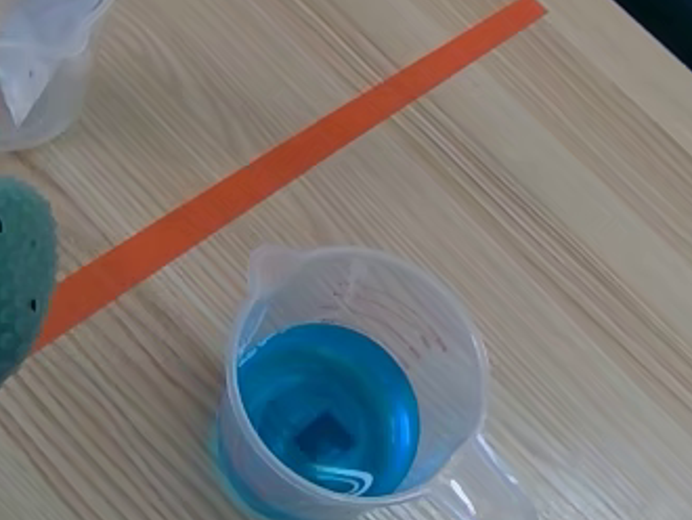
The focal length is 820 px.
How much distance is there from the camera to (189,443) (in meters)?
0.351

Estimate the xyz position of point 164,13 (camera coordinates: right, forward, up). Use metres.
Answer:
(-0.097, 0.451, 0.133)

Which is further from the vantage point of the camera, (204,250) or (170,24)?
(170,24)

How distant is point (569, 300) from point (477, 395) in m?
0.157

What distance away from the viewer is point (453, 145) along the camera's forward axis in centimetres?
46.5

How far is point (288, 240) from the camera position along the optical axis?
0.407 m

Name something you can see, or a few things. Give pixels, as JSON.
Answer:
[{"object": "blue beaker", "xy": [334, 399]}]

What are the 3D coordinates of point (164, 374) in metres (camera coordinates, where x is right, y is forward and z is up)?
(-0.074, 0.361, -0.047)

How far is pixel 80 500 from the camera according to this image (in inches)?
13.01

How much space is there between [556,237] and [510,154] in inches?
2.30

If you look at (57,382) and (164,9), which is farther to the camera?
(164,9)

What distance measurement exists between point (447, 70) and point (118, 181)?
208mm

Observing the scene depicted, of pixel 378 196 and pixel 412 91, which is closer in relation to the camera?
pixel 378 196

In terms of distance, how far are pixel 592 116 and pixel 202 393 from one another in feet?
0.995

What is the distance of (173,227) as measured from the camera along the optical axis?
0.393 metres

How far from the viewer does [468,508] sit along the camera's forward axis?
28.4 cm

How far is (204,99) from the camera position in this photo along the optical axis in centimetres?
43.2

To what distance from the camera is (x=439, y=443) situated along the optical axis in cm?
31.9
